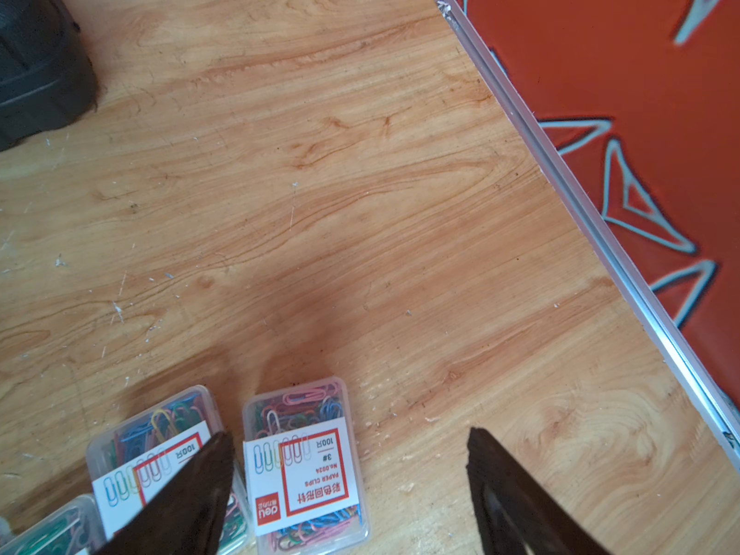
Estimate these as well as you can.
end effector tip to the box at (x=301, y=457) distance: 63 millimeters
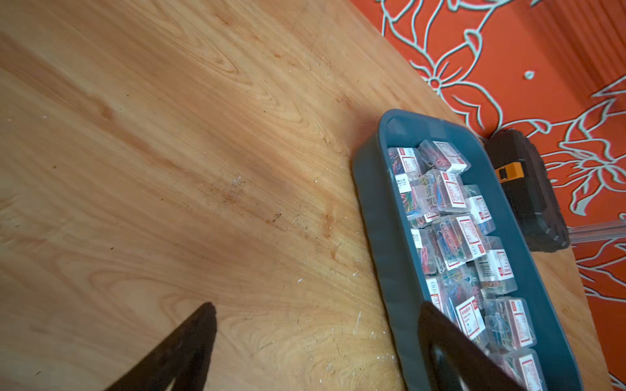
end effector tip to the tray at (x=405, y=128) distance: 261 millimeters
